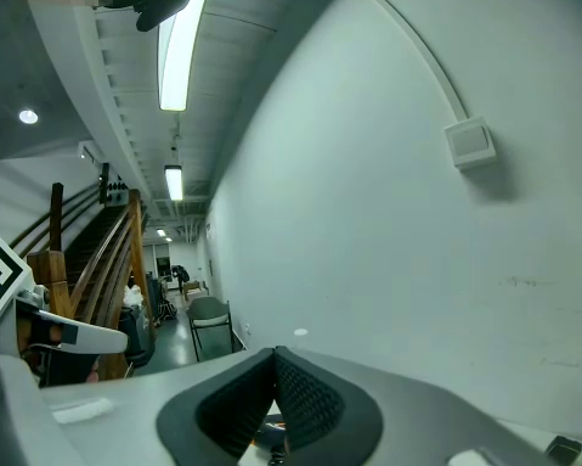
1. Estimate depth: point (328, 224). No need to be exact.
0.7 m
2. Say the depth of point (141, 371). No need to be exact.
1.4 m
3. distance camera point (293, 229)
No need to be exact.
0.9 m
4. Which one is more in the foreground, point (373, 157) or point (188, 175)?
Point (373, 157)
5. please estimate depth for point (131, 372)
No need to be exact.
1.2 m
